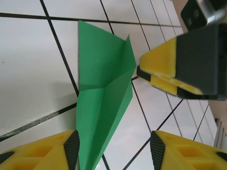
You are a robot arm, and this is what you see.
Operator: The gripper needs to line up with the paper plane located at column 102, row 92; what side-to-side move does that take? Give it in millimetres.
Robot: 14 mm left
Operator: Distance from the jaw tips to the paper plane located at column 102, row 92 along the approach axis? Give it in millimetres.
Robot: 81 mm
